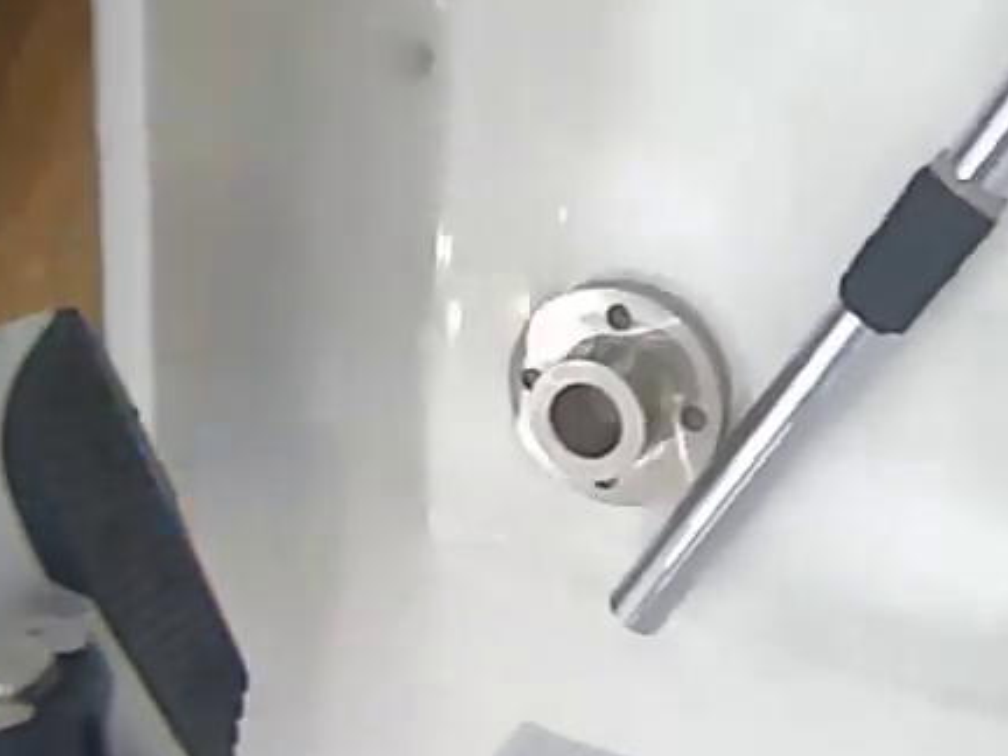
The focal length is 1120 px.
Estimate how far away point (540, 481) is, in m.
0.291
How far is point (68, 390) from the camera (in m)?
0.106
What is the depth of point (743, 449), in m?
0.268
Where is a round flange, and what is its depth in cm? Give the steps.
Position in the image: (619, 376)
Endpoints: (618, 283), (618, 505)
Span in pixels = 505 − 283 = 222 px
True span ≈ 5.6 cm
Distance = focal length × true span / span in pixels = 1120 × 5.6 / 222 = 28.3 cm
